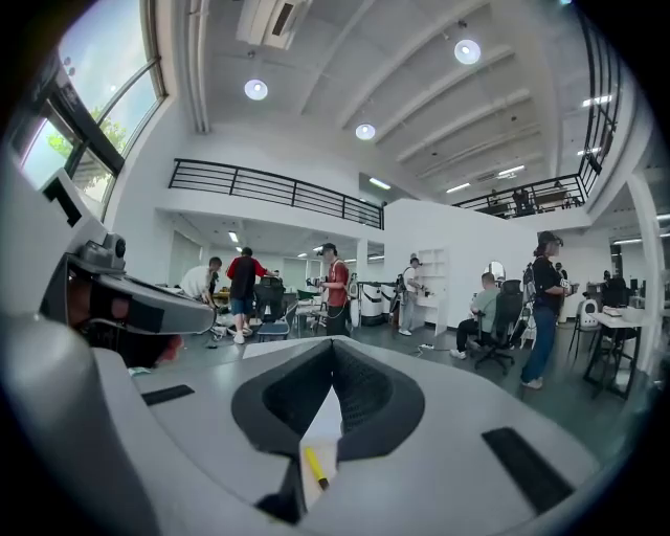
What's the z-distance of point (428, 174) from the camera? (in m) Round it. 5.25 m.
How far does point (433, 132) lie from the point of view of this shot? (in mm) 3633 mm.
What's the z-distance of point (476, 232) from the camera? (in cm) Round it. 245 cm.
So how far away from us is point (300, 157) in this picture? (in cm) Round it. 377 cm.
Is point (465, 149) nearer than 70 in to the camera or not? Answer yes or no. No.
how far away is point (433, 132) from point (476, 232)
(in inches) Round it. 149 in.
